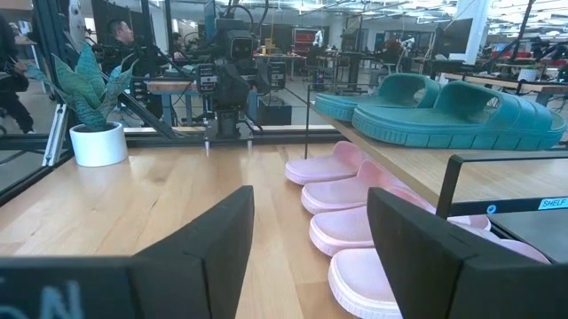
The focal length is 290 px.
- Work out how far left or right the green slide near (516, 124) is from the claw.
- right by 23.9 cm
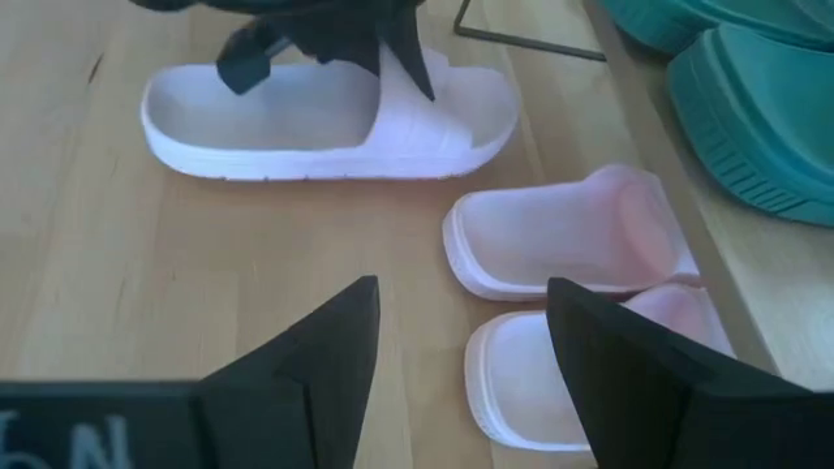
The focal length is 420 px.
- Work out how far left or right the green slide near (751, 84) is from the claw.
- right by 10.8 cm
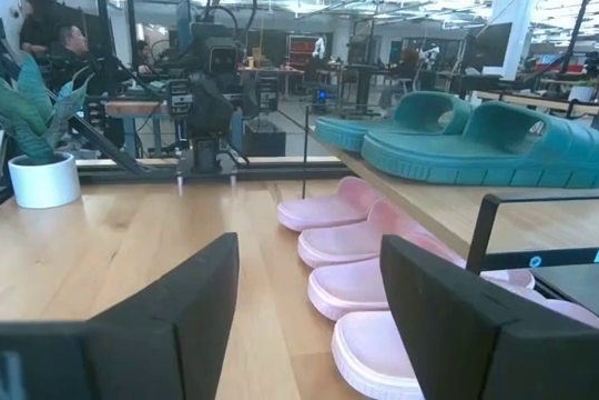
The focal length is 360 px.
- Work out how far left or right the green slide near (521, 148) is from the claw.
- right by 21.0 cm
